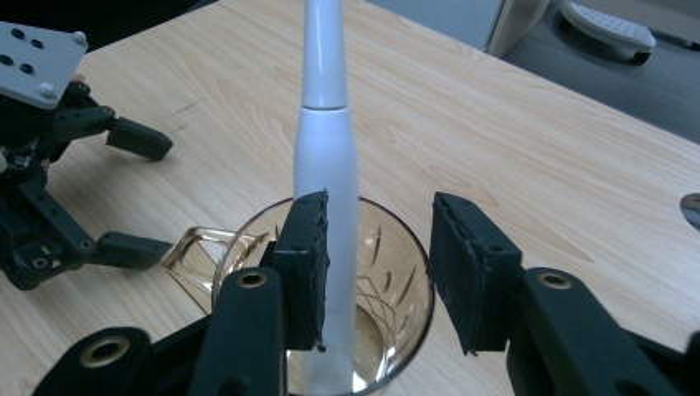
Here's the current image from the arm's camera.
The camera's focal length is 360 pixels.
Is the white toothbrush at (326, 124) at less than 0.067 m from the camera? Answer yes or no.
No.
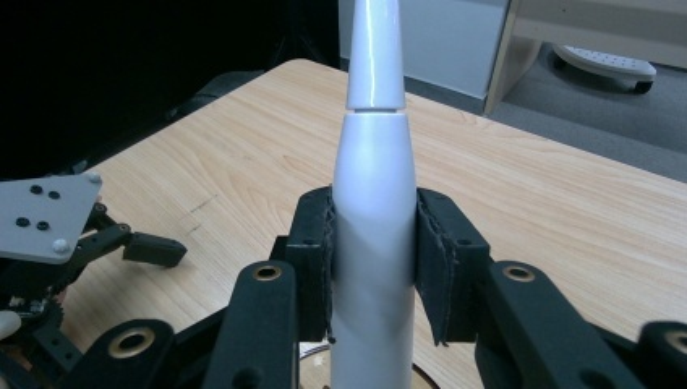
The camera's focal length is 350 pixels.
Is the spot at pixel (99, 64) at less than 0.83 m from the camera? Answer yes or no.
No.
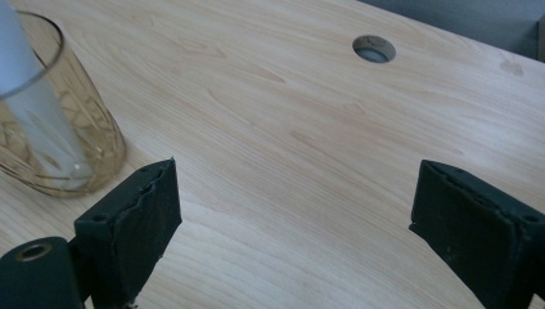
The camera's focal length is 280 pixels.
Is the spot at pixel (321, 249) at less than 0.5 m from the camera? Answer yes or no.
Yes.
